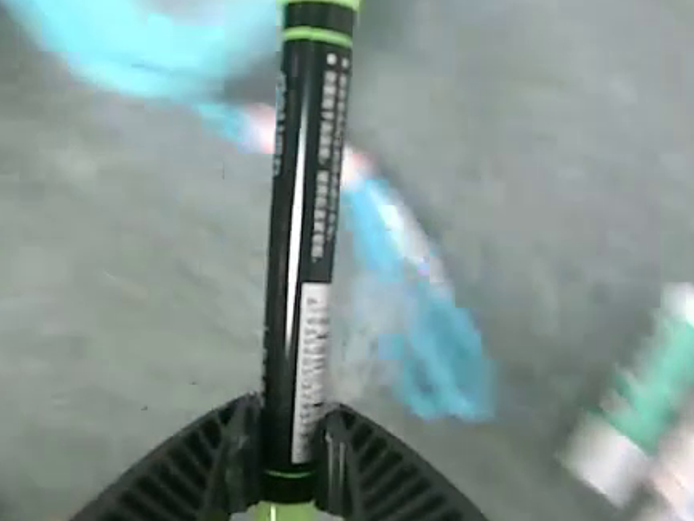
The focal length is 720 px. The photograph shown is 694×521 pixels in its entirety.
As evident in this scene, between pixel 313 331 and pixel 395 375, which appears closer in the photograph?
pixel 313 331

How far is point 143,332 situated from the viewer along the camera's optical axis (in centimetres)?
24.0

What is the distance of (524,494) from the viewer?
0.265m

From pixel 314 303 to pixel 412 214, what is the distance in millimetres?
143

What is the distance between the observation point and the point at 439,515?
0.099 m

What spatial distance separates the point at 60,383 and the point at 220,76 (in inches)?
4.51

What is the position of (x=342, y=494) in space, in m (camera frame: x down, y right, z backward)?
(0.038, -0.001, -0.114)

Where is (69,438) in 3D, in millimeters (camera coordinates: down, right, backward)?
(59, -91, -235)

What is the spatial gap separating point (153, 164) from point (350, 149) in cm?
6.7

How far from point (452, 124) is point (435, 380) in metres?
0.092

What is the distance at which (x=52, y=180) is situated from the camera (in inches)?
9.25

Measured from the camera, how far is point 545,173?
0.887 feet

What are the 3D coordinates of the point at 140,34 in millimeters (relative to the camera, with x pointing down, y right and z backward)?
(-73, -67, -240)

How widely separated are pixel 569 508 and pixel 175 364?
0.511ft

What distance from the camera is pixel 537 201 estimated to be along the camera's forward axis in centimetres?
27.0

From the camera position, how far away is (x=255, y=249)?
9.76 inches

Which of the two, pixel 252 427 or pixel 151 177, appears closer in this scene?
pixel 252 427

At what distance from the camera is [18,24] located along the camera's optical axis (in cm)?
23.3

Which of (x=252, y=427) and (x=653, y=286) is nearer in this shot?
(x=252, y=427)

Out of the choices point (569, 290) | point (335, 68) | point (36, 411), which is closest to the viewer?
point (335, 68)

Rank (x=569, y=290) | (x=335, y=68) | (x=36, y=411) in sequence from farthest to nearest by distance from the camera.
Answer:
1. (x=569, y=290)
2. (x=36, y=411)
3. (x=335, y=68)

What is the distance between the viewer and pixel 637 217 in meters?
0.277

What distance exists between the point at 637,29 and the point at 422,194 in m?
0.103
